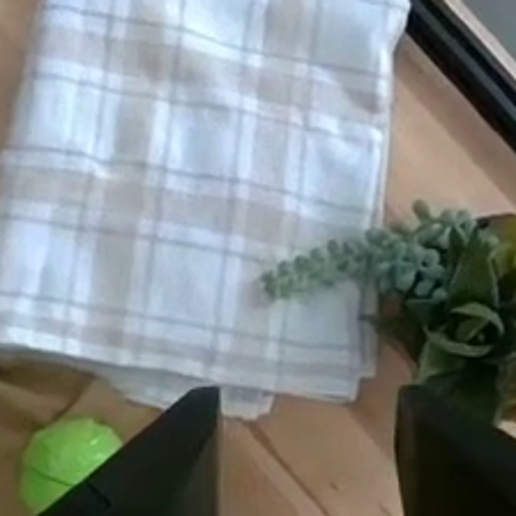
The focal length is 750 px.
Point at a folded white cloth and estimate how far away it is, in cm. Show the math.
Location: (190, 150)
Edges: (12, 122), (379, 220)
Apparent size = √((379 − 12)² + (220 − 122)²) = 380 px
True size ≈ 19.9 cm
Distance = focal length × true size ÷ apparent size = 750 × 19.9 ÷ 380 = 39.3 cm
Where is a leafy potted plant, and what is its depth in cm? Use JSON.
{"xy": [510, 300], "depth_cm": 33.6}
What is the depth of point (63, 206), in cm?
37.1
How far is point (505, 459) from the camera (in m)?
0.08
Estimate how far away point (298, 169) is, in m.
0.40
